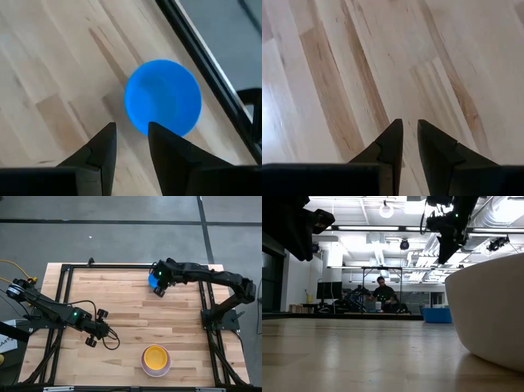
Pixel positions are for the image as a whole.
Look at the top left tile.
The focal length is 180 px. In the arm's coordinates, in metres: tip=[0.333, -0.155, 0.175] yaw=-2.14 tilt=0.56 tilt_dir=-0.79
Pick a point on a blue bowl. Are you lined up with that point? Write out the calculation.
Blue bowl: pixel (163, 97)
Where the gripper would land: (108, 131)
Offset right in the picture ≈ 0.095 m
Offset up in the picture ≈ 0.060 m
Picture right, in the arm's axes = (cos(yaw), sin(yaw)) = (cos(-2.14), sin(-2.14)) = (-0.539, -0.842)
Picture up, in the arm's axes = (-sin(yaw), cos(yaw)) = (0.842, -0.539)
Move = offset right × picture right + offset up × picture up = 0.095 × (-0.539, -0.842) + 0.060 × (0.842, -0.539) = (-0.001, -0.112) m
Target = tip + move = (0.333, -0.155) + (-0.001, -0.112) = (0.332, -0.267) m
Distance to move = √((-0.001)² + (-0.112)²) = 0.112 m
Lined up (within 0.02 m)? 0.112 ≥ 0.02, so no
